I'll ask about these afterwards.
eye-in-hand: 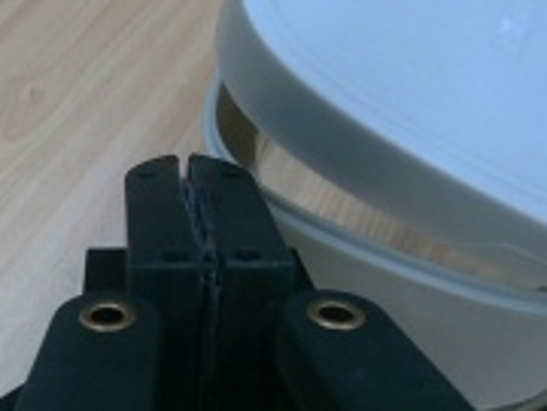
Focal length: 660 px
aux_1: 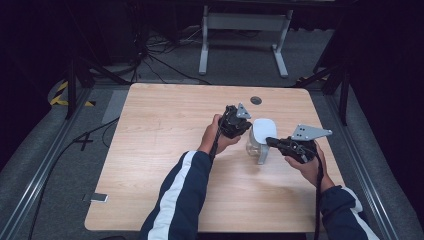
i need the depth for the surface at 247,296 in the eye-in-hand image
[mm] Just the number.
86
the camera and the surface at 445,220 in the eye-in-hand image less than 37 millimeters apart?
Nope.
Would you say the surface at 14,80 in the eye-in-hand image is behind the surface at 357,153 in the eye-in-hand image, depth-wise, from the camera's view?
Yep.
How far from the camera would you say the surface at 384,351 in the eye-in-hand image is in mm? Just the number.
72
